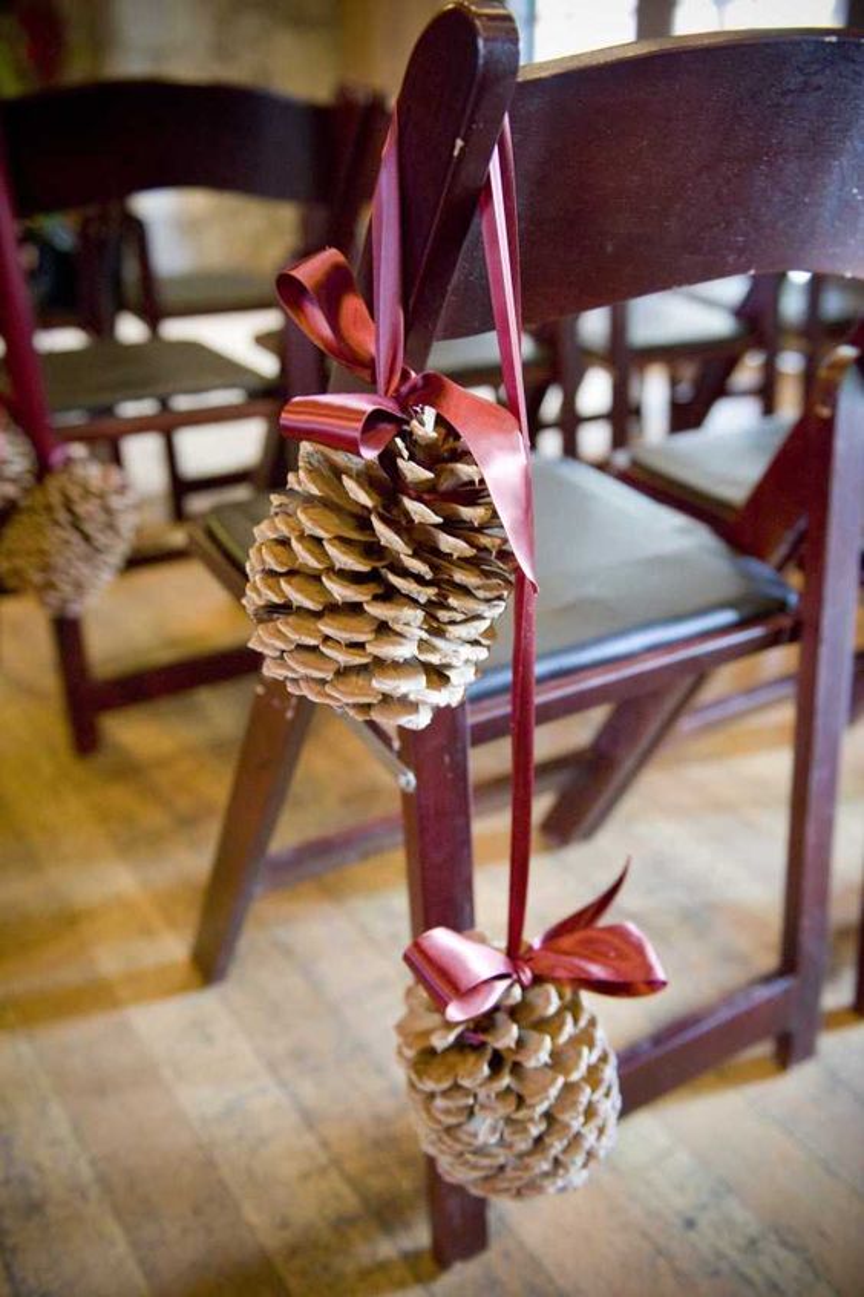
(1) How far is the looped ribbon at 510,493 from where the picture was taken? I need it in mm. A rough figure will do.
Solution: Looks like 773 mm.
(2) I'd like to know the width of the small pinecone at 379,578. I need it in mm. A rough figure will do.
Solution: It measures about 115 mm.
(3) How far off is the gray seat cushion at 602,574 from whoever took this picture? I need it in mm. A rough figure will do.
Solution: Its depth is about 1099 mm.
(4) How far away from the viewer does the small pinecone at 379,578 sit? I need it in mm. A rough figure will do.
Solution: 808 mm from the camera.
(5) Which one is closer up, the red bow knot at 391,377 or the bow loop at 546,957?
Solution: The red bow knot is nearer.
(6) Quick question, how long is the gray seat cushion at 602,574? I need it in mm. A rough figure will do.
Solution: Around 360 mm long.
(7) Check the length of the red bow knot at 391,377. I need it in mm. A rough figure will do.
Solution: 177 mm.
